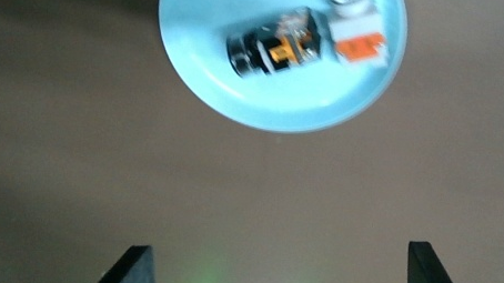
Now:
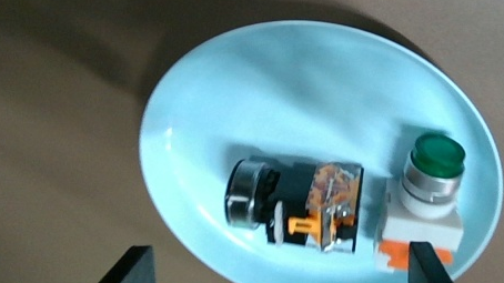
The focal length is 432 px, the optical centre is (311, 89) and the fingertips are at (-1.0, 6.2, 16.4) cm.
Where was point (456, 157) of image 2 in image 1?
out of view
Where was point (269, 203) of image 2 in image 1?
[255, 49]
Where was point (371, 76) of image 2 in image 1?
out of view
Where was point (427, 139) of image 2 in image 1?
out of view
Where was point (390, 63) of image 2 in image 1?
out of view
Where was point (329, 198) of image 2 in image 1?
[289, 27]
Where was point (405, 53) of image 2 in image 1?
out of view
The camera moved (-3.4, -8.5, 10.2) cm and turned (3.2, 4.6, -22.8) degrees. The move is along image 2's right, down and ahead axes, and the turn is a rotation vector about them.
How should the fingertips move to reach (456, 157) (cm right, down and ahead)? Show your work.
Match in image 1: out of view, so can't triangulate
Depth by eye ~ 19.4 cm
Right of the camera = (x - centre x) * depth / focal length = (456 - 311) * 19.4 / 432 = 6.5 cm
Down from the camera = (y - centre y) * depth / focal length = (157 - 89) * 19.4 / 432 = 3.1 cm
From the fingertips = (right, down, depth) - fingertips = (6.5, 3.1, 19.4) - (-1.0, 6.2, 16.4) = (7.5, -3.1, 3.0) cm
If I closed now, would that point be between the fingertips? no
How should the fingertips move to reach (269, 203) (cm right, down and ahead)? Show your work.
Match in image 1: (255, 49)
Lens distortion: small
Without the rotation = (255, 49) rotated by (-3.2, -4.6, 22.8) degrees = (236, 47)
Shift in y = 47 - 203 = -156 px
Pixels from centre = 47 - 89 = -42 px
Depth = (focal length * move down - pixels from centre * move ahead) / shift = (432 * (-8.5) - (-42) * 10.2) / (-156) = (-3672 - (-428.4)) / (-156) = -3243.6 / (-156) = 20.8 cm
Right of the camera = (x - centre x) * depth / focal length = (269 - 311) * 20.8 / 432 = -2.0 cm
Down from the camera = (y - centre y) * depth / focal length = (203 - 89) * 20.8 / 432 = 5.5 cm
From the fingertips = (right, down, depth) - fingertips = (-2.0, 5.5, 20.8) - (-1.0, 6.2, 16.4) = (-1.0, -0.7, 4.4) cm
If I closed now, would that point be between the fingertips? no
